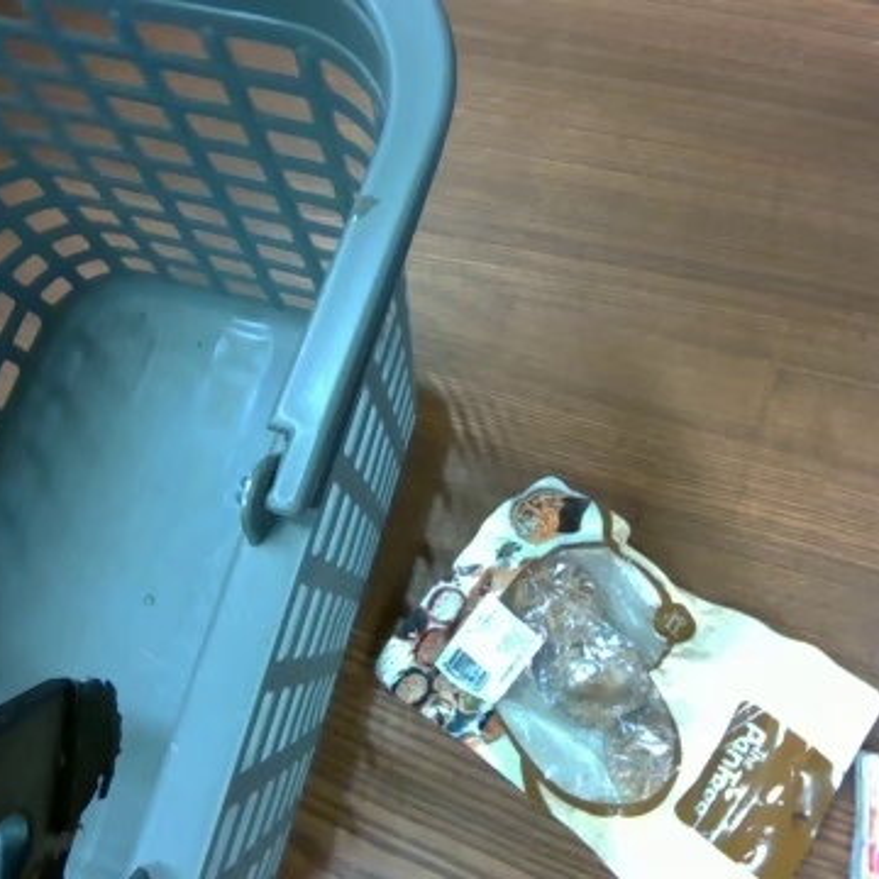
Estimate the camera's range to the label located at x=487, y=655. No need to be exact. approx. 418 millimetres
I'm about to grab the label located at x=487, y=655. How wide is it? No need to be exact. approx. 38 millimetres
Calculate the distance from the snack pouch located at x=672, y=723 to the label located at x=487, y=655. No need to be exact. approx. 101 millimetres
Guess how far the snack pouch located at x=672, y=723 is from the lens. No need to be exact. approx. 401 millimetres
